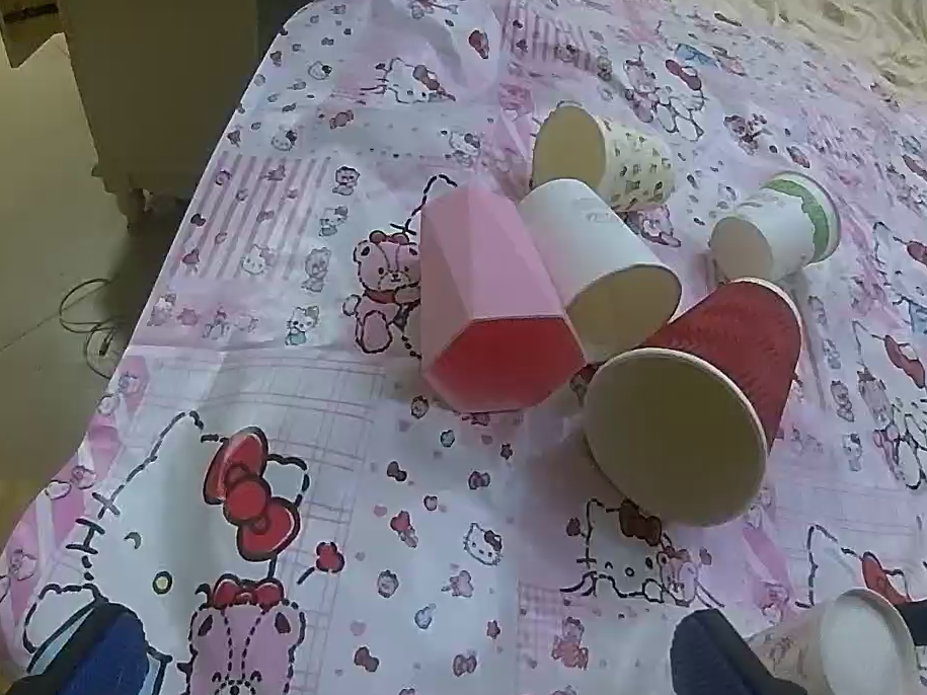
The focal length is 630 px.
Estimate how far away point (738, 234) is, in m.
0.35
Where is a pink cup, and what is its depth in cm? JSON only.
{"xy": [489, 311], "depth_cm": 23.3}
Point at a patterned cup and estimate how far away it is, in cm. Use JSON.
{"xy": [605, 152], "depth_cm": 31.5}
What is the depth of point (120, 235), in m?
1.01
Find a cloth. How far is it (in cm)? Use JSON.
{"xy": [402, 613], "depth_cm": 22.0}
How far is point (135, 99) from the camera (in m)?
0.76
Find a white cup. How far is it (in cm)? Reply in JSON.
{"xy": [599, 258], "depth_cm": 27.0}
